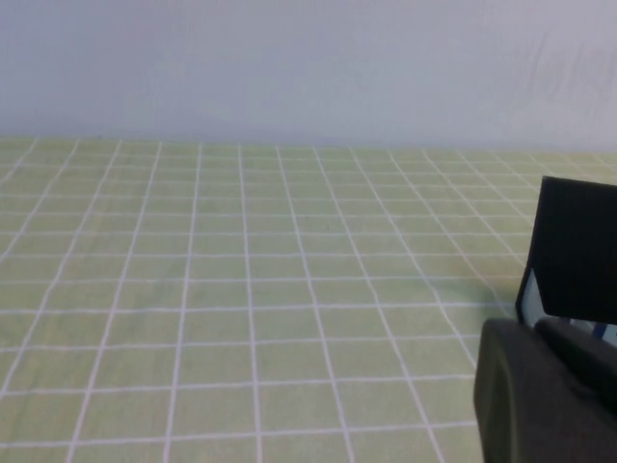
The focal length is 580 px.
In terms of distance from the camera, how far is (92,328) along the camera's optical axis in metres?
0.457

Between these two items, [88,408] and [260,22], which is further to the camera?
[260,22]

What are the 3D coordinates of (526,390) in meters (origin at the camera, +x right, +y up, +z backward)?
(0.032, -0.022, -0.084)

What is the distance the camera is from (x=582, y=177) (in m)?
0.803

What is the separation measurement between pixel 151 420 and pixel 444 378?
0.691ft

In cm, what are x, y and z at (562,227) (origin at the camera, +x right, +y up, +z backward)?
(19.1, 0.9, -43.4)

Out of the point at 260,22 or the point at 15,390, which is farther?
the point at 260,22

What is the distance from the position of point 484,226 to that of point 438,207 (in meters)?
0.061

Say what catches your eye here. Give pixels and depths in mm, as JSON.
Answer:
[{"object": "case", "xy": [577, 253], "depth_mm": 433}]

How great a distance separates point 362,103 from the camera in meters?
0.799

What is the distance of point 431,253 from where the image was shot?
597 mm

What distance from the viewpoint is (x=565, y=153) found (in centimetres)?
88.0

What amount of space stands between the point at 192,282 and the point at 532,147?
574mm

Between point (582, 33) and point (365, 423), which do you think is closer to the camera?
point (365, 423)

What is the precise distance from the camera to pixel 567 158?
865 mm

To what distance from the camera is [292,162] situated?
2.574 feet

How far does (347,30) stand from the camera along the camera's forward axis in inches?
29.15

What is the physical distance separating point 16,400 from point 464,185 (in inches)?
22.39
